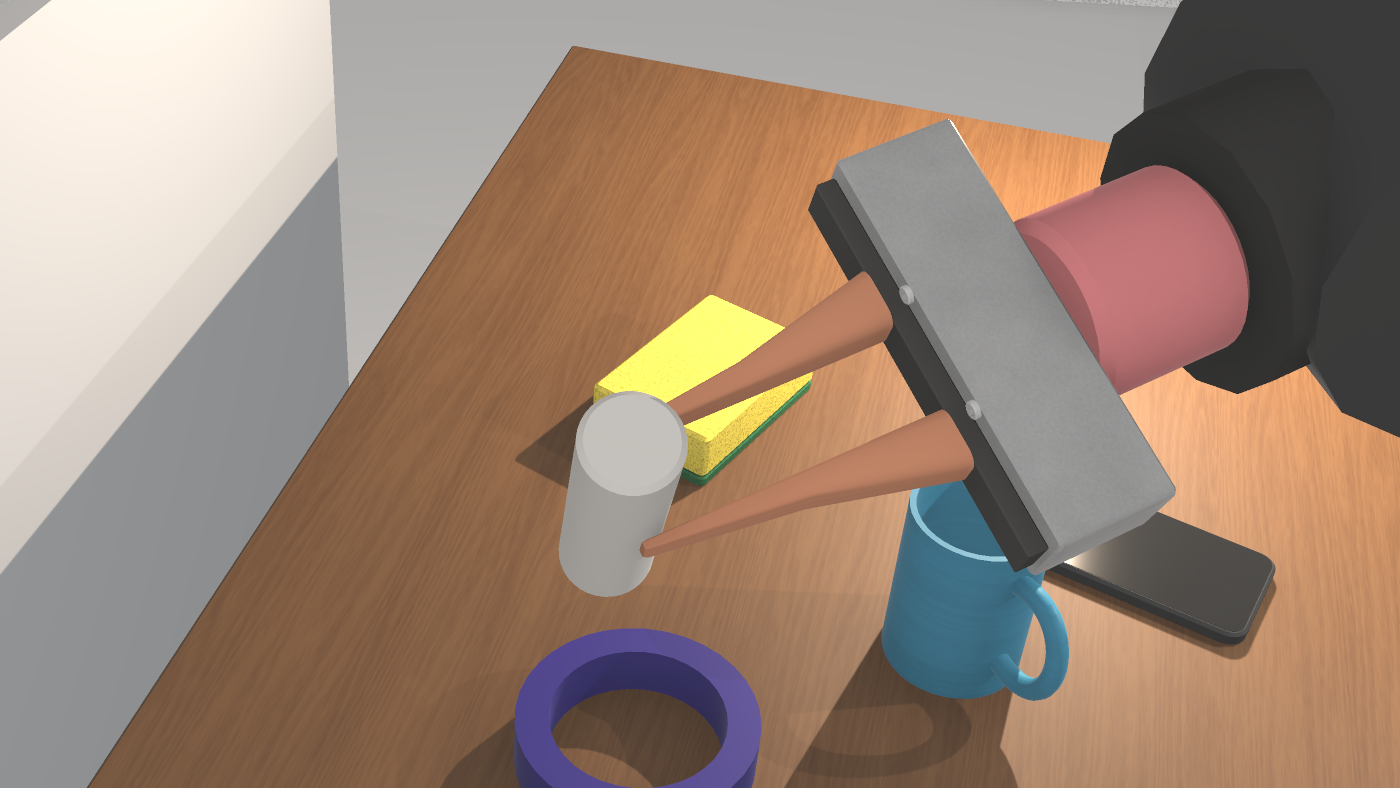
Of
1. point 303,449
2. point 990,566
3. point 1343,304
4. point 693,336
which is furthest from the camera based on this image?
point 303,449

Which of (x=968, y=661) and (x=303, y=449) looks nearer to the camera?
(x=968, y=661)

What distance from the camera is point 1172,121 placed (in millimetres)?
450

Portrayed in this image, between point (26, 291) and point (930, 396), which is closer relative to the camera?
point (930, 396)

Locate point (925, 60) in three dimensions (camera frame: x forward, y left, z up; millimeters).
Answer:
(3389, -435, 644)

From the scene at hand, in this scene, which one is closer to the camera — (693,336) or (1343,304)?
(1343,304)

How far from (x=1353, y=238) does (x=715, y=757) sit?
390 millimetres

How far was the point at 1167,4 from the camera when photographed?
12.050 feet

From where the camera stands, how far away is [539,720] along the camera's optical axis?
73.8 centimetres

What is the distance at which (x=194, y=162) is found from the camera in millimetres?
1145

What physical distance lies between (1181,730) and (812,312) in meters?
0.441

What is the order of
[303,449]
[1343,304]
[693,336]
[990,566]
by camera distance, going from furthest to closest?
[303,449] → [693,336] → [990,566] → [1343,304]

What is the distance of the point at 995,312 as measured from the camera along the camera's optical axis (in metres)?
0.437

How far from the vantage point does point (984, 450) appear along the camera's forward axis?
0.429m

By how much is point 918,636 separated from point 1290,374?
1.188 feet

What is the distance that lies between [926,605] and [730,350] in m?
0.221

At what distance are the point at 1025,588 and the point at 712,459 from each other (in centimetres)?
20.2

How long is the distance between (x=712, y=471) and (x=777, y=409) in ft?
0.205

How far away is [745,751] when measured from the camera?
734mm

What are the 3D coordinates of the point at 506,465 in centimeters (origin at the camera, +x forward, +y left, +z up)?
(90.3, 9.9, -3.7)

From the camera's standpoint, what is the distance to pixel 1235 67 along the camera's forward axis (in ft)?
1.560

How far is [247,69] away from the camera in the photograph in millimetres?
1197

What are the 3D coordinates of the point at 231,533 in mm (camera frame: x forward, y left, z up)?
(1339, 357, -106)
